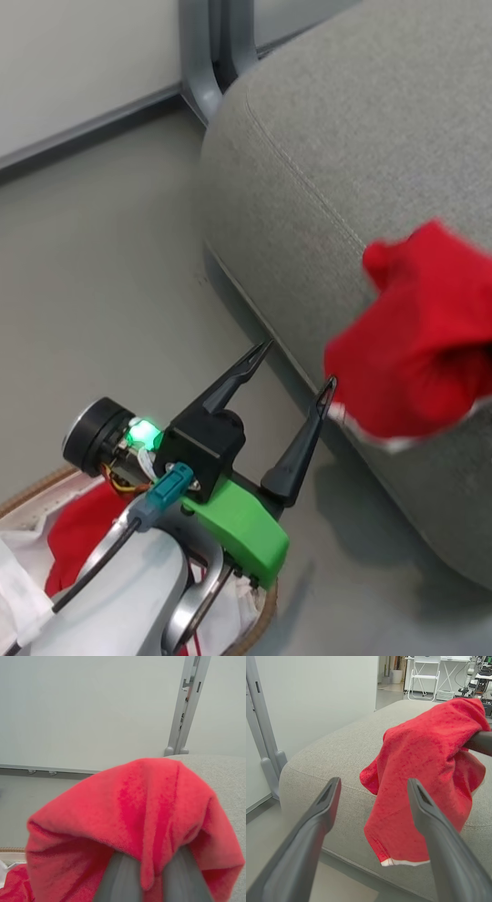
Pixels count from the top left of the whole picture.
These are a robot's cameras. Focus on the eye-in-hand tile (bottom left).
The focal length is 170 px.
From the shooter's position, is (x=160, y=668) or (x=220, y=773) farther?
(x=160, y=668)

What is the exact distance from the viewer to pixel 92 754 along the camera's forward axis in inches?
29.11

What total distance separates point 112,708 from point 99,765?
0.26 metres

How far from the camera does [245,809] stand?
10.39 inches

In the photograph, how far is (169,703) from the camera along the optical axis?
593 millimetres

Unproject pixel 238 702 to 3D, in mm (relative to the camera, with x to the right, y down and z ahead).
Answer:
(421, -281, 556)

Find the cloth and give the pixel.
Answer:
(139, 820)

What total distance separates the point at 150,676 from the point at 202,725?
268 mm

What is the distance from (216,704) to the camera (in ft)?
1.87

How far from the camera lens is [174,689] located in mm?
563

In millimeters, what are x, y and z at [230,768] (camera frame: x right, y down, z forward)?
(251, -25, 365)

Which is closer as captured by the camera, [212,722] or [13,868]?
[13,868]

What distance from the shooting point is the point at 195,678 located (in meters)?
0.54

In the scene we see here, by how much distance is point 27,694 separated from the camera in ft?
2.00

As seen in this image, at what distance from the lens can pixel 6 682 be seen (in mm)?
590

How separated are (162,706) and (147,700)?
2.37 inches

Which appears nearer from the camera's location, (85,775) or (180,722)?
(180,722)

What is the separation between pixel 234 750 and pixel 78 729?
2.153 ft
